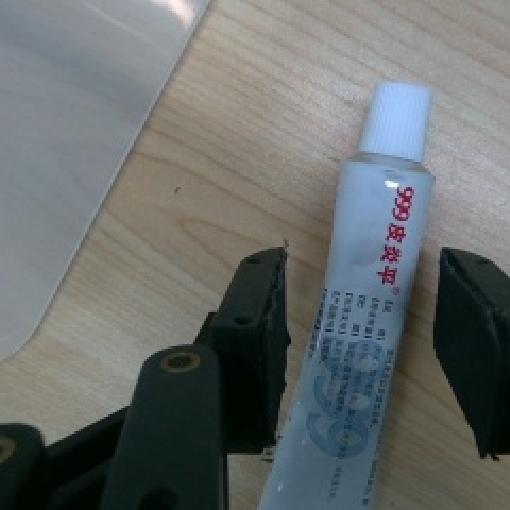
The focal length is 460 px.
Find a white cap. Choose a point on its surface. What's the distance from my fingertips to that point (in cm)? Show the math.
Where the fingertips would meet: pixel (360, 281), depth ≈ 11.2 cm
White cap: pixel (396, 130), depth ≈ 10.7 cm
Ahead = object depth - fingertip depth = 10.7 - 11.2 = -0.5 cm
Right of the fingertips ≈ 0.8 cm
Down from the fingertips ≈ -3.5 cm
Straight-line distance = √(ahead² + right² + down²) = √((-0.5)² + 0.8² + (-3.5)²) = 3.6 cm
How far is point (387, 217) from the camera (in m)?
0.102
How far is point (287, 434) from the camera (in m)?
0.115
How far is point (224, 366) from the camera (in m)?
0.072
